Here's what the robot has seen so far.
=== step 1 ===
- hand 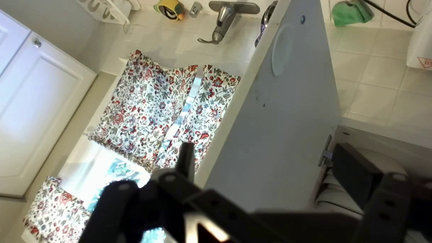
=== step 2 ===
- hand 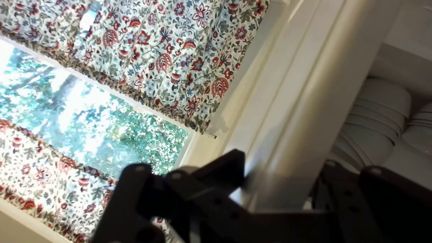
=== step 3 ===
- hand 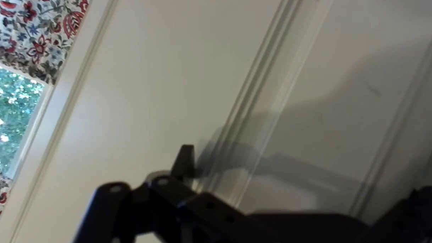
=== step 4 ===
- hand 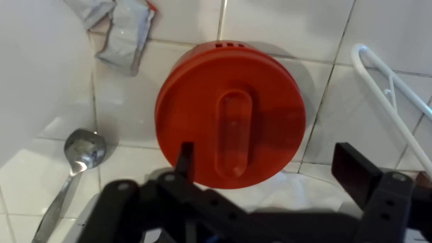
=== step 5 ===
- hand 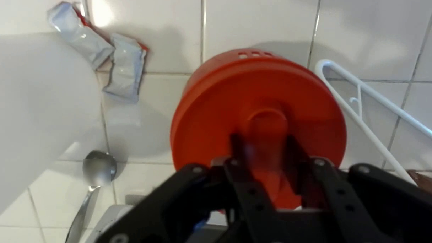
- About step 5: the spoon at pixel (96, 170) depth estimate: 297 mm
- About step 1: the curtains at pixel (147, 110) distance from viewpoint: 1192 mm
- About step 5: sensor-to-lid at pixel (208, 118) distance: 157 mm
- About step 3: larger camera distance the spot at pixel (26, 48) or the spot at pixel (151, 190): The spot at pixel (26, 48)
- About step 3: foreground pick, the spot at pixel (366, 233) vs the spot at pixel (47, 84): The spot at pixel (366, 233)
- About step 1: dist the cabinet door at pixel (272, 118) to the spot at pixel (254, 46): 903 mm
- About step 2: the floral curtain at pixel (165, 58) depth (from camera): 791 mm
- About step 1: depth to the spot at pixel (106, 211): 93 mm
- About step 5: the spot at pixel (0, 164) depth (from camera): 158 mm
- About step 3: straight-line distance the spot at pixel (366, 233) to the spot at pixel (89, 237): 83 mm
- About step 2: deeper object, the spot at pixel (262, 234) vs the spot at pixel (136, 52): The spot at pixel (136, 52)
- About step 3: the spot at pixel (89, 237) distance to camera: 82 mm
